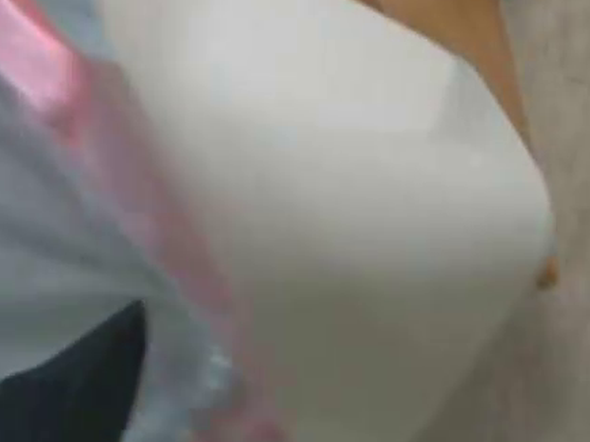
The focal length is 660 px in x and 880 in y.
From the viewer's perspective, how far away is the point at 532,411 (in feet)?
1.642

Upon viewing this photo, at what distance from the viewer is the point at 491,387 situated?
535 millimetres

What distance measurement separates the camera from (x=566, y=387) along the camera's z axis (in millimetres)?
491

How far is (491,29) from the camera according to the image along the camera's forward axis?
26.17 inches

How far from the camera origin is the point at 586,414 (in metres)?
0.470

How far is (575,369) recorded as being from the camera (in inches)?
19.32

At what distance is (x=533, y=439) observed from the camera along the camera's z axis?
491mm

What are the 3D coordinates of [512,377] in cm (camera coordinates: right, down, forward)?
(17.7, 9.6, 52.5)

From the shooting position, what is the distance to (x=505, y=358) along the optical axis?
1.764 ft

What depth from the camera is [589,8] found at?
637 millimetres
